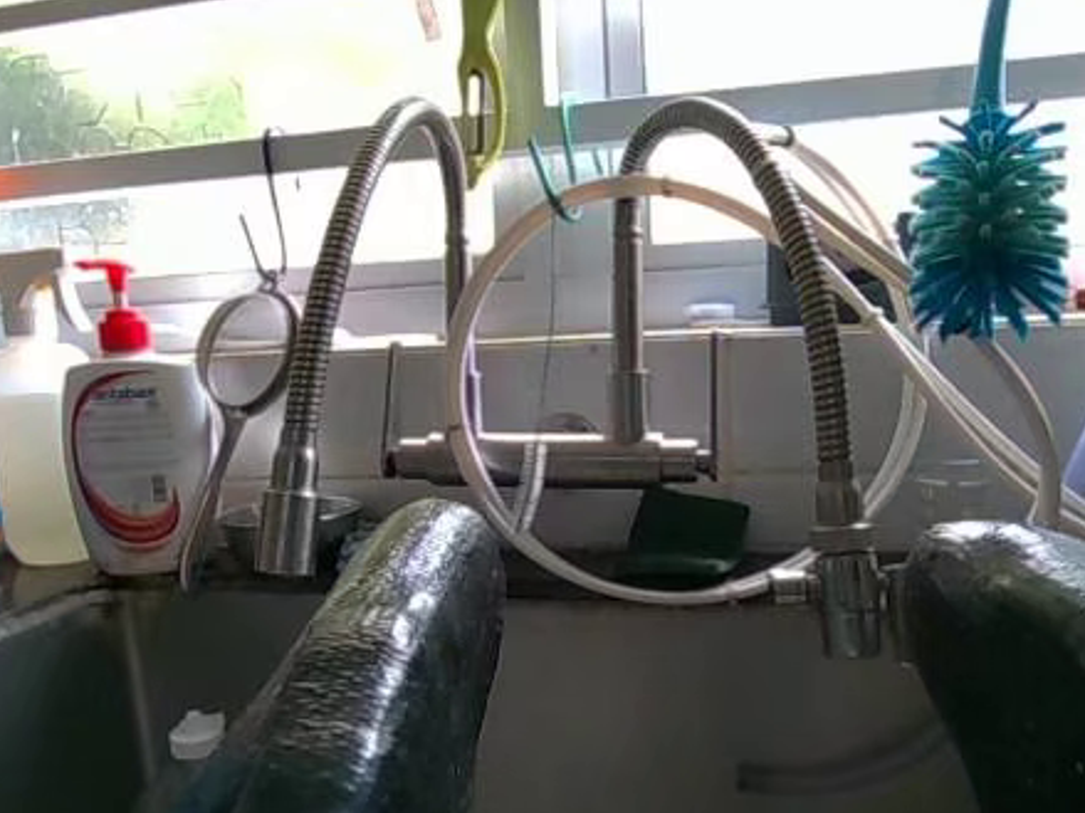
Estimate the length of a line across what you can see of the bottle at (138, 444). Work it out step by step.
True size ≈ 16.1 cm
Opposite edges: (138, 312), (138, 574)
Apparent size = 574 − 312 = 262 px
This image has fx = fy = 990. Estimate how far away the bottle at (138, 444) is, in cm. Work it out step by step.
Depth = focal length × true size ÷ apparent size = 990 × 16.1 ÷ 262 = 60.8 cm
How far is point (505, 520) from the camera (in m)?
0.531
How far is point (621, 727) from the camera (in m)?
0.559
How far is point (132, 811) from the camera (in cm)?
62.4
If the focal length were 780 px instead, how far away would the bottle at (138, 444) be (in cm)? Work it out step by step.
Depth = focal length × true size ÷ apparent size = 780 × 16.1 ÷ 262 = 47.9 cm
